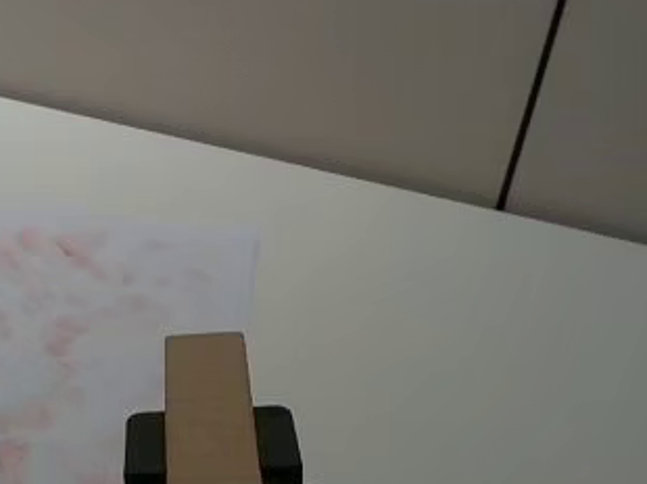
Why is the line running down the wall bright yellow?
It isn't yellow; it's black.
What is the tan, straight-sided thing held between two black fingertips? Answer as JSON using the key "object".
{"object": "wooden block"}
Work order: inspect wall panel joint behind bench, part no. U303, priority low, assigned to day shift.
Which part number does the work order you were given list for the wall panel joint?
The work order lists part number U303.
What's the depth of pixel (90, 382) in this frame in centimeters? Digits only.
30.8
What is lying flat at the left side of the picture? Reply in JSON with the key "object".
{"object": "sheet of paper"}
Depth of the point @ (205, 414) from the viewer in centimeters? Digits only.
15.7
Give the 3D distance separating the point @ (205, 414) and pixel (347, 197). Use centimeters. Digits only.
32.0
